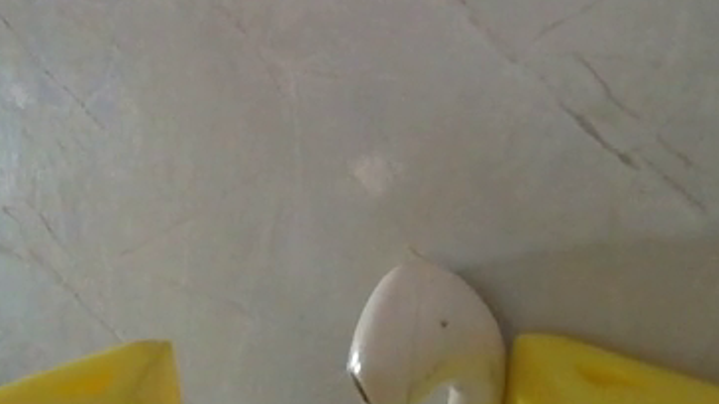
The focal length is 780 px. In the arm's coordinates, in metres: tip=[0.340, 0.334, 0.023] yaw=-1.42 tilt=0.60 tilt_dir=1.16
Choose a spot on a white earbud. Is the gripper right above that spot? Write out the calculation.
White earbud: pixel (428, 333)
Spot straight below the gripper: (352, 372)
Gap right in the image ≈ 0.009 m
Gap up in the image ≈ 0.006 m
Image right, in the arm's axes = (cos(yaw), sin(yaw)) = (cos(-1.42), sin(-1.42)) = (0.150, -0.989)
Image up, in the arm's axes = (-sin(yaw), cos(yaw)) = (0.989, 0.150)
Move = gap right × image right + gap up × image up = 0.009 × (0.150, -0.989) + 0.006 × (0.989, 0.150) = (0.007, -0.008) m
New position = tip + move = (0.340, 0.334) + (0.007, -0.008) = (0.347, 0.326) m
Distance to move = √(0.007² + (-0.008)²) = 0.011 m
Lined up (within 0.02 m)? 0.011 < 0.02, so yes
